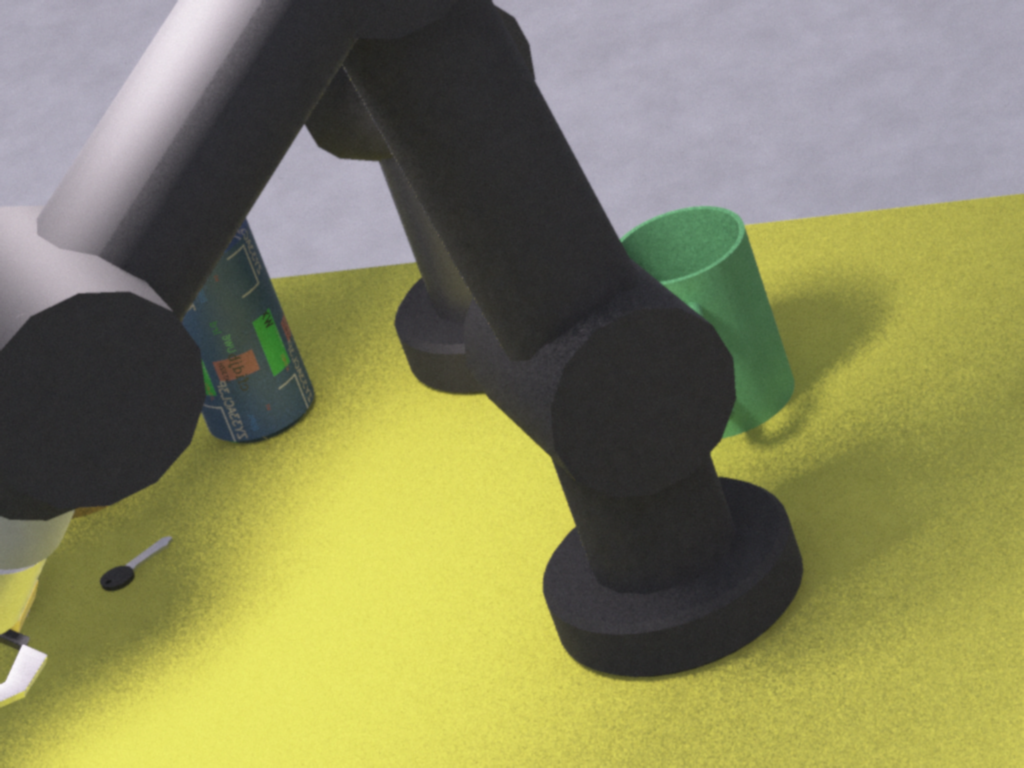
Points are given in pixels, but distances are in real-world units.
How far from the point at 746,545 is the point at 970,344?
233mm

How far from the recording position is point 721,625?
2.057 metres

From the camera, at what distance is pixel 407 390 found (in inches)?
94.15

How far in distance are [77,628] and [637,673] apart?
0.372 metres

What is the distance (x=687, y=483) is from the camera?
205.3 centimetres

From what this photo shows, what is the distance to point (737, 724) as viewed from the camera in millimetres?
2019

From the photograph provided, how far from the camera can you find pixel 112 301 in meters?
1.731

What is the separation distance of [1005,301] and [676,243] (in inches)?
7.34

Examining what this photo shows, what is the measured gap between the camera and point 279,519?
7.593 ft

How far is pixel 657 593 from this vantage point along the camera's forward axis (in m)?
2.073

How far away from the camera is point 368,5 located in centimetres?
186.0

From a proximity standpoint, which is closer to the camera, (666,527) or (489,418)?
(666,527)

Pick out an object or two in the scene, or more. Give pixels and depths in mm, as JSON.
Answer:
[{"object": "key", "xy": [127, 571], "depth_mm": 2311}]

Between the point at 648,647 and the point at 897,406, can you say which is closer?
the point at 648,647

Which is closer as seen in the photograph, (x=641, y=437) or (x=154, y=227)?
(x=154, y=227)

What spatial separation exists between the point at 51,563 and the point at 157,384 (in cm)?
61.5

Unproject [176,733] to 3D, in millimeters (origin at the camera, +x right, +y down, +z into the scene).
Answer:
(-178, 185, 2164)

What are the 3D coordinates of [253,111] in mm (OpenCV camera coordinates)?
(-115, -121, 1814)
